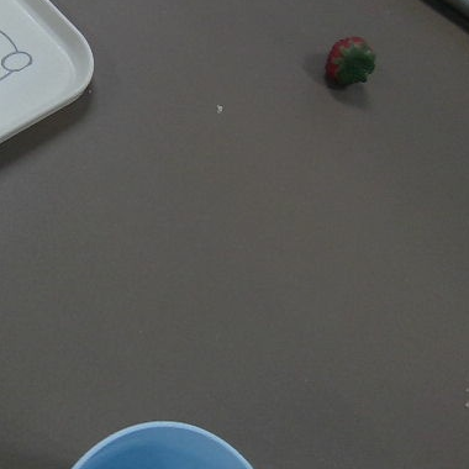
**the strawberry broader than 3 inches
Answer yes or no.**
No.

**At what distance from the camera does the strawberry appear? No need to be exact.**
The picture puts the strawberry at a depth of 15 inches.

